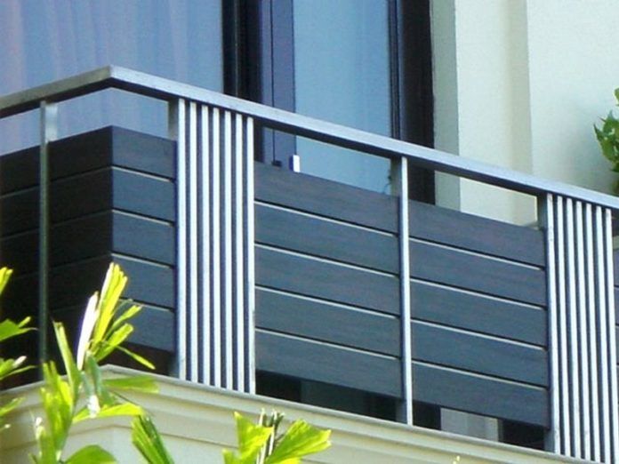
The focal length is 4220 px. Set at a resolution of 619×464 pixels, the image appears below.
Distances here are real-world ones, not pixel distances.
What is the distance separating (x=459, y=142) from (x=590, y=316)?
3.43m

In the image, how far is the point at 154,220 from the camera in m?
13.6

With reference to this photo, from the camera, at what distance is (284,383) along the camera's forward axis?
1759 centimetres

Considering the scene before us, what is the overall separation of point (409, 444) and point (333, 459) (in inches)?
17.8

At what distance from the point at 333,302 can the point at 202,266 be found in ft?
3.55

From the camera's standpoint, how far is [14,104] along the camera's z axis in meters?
13.9

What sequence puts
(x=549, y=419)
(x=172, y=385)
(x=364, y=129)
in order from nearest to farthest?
(x=172, y=385), (x=549, y=419), (x=364, y=129)

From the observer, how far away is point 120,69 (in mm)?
13375

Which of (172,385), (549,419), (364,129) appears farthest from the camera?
(364,129)

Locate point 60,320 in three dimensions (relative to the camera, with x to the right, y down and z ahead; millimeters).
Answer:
(-789, 281, 13406)

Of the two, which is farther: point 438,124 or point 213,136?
point 438,124

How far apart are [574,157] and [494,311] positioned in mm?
4260

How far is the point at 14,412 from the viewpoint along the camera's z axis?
13.2 meters

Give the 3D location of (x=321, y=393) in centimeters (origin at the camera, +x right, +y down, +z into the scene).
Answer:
(5, 69, 1817)

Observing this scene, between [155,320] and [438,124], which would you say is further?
[438,124]

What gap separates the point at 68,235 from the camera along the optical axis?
13562mm

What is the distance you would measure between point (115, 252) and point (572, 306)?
3375mm

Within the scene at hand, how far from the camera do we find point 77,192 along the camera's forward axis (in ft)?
44.5

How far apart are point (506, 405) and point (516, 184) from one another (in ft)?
2.91

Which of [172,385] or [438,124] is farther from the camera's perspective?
[438,124]

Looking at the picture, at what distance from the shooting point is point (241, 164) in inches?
558

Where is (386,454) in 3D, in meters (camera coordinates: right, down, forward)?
(0.26, 0.76, 14.35)

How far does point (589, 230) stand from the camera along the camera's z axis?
647 inches
